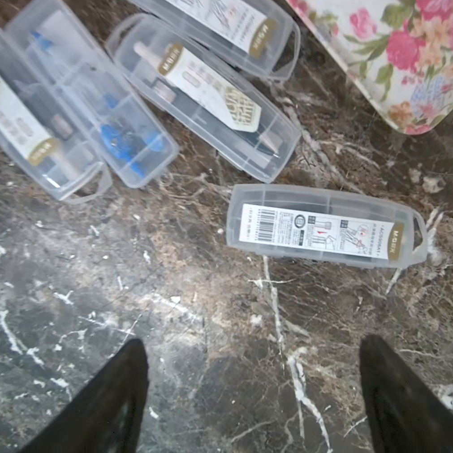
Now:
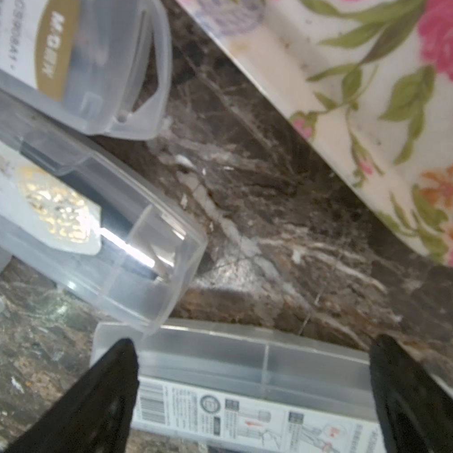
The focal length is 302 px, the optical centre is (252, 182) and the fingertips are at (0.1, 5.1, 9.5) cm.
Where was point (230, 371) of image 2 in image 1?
[311, 202]
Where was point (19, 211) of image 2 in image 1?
[219, 109]
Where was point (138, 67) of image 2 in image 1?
[280, 53]
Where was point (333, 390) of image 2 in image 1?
[361, 211]
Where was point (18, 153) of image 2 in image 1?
[226, 81]
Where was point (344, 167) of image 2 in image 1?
[366, 92]
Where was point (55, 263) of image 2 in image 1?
[227, 140]
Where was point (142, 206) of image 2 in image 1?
[275, 113]
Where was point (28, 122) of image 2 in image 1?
[230, 70]
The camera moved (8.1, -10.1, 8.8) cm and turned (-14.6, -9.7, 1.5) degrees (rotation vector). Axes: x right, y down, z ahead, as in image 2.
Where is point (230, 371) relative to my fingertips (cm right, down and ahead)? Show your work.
Match in image 1: (311, 202)
Lens distortion: small
Without the rotation = (311, 202) rotated by (14.6, 9.7, -1.5) degrees = (368, 121)
Disparity in y = 121 − 371 = -250 px
Pixels from centre = 121 − 182 = -61 px
Depth = (focal length × move down − pixels from centre × move ahead) ÷ disparity = (302 × (-10.1) − (-61) × 8.8) ÷ (-250) = (-3050.2 − (-536.8)) ÷ (-250) = -2513.4 ÷ (-250) = 10.1 cm
Right of the camera ≈ -0.7 cm
Down from the camera ≈ 5.9 cm
Offset = (right, down, depth) − fingertips = (-0.7, 5.9, 10.1) − (0.1, 5.1, 9.5) = (-0.8, 0.8, 0.6) cm
Between the fingers? yes
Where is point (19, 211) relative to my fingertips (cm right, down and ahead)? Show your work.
Match in image 1: (219, 109)
Lens distortion: small
Without the rotation = (219, 109) rotated by (14.6, 9.7, -1.5) degrees = (267, 21)
Disparity in x = 267 − 19 = 248 px
Pixels from centre = 267 − 252 = 15 px
Depth = (focal length × move right − pixels from centre × move ahead) ÷ disparity = (302 × 8.1 − 15 × 8.8) ÷ 248 = (2446.2 − 132) ÷ 248 = 2314.2 ÷ 248 = 9.3 cm
Right of the camera = (x − centre x) × depth ÷ focal length = (19 − 252) × 9.3 ÷ 302 = -7.2 cm
Down from the camera = (y − centre y) × depth ÷ focal length = (211 − 182) × 9.3 ÷ 302 = 0.9 cm
Offset = (right, down, depth) − fingertips = (-7.2, 0.9, 9.3) − (0.1, 5.1, 9.5) = (-7.3, -4.2, -0.2) cm
Between the fingers? no
